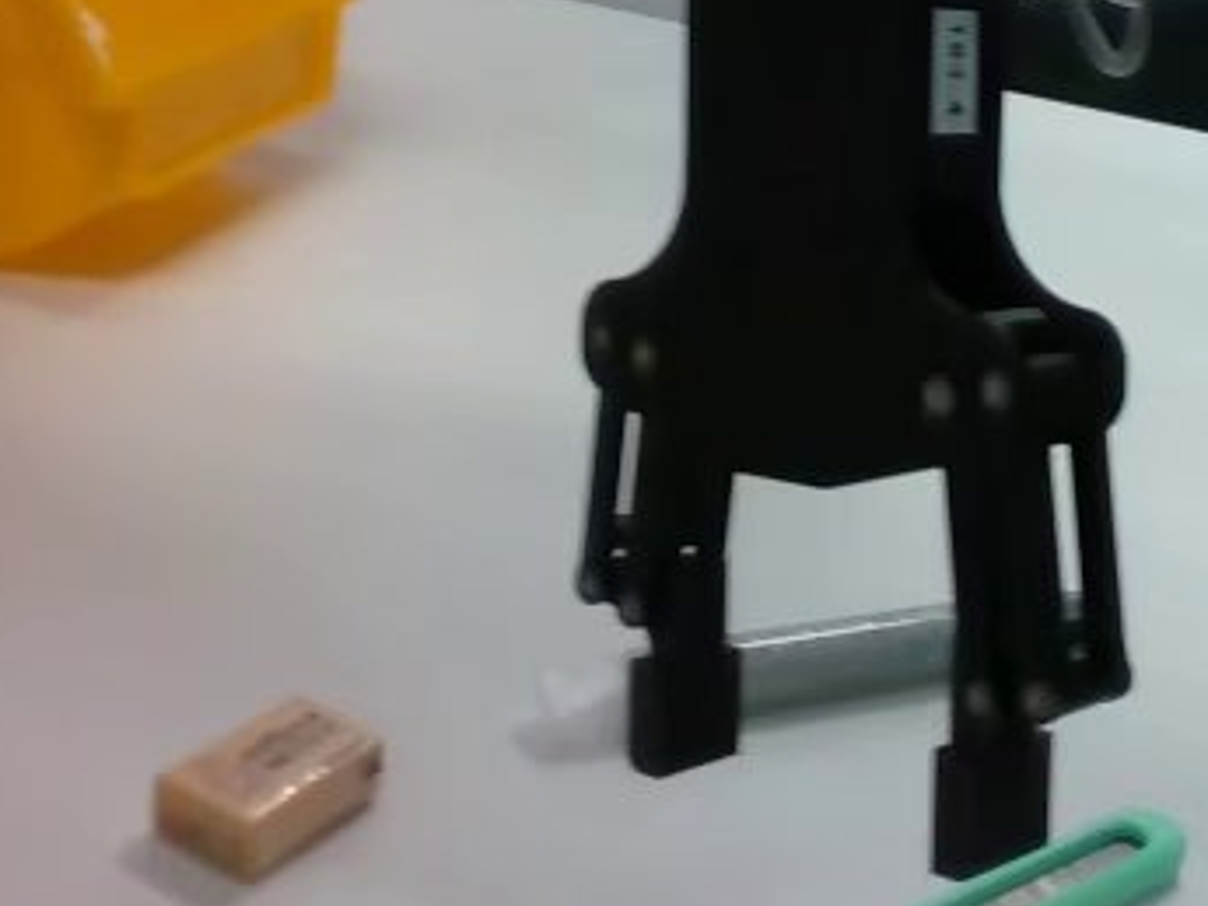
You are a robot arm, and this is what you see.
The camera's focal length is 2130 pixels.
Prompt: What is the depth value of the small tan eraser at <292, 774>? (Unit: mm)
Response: 354 mm.

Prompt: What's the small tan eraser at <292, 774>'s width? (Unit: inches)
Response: 0.9 in.

